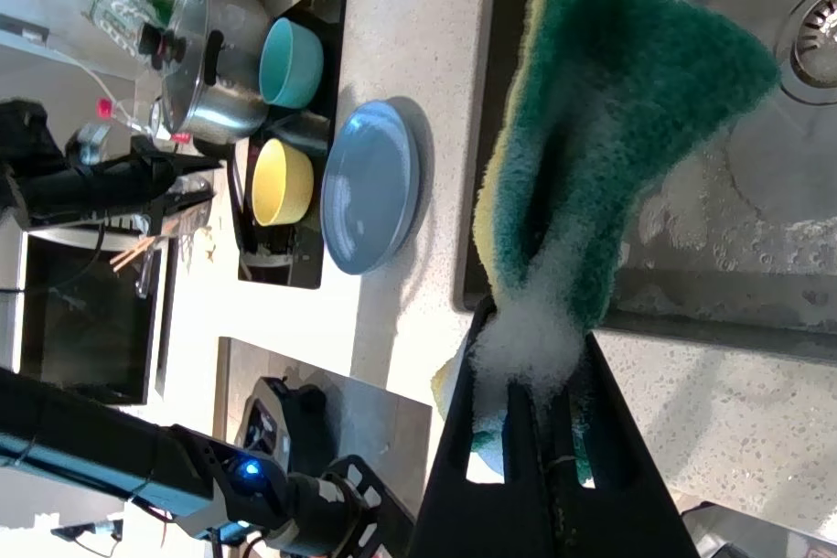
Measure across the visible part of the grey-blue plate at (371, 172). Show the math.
Real span ~ 19.9 cm
Edges: (366, 272), (376, 100)
Apparent span = sqrt((376 - 366)**2 + (272 - 100)**2) = 172 px
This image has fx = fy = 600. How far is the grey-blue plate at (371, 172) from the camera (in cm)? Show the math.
Distance = focal length * real span / apparent span = 600 * 19.9 / 172 = 69.4 cm
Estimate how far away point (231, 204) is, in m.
1.06
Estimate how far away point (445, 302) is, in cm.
60.9
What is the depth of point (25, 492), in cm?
157.0
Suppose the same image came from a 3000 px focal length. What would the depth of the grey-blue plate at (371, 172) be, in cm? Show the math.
Distance = focal length * real span / apparent span = 3000 * 19.9 / 172 = 347.1 cm
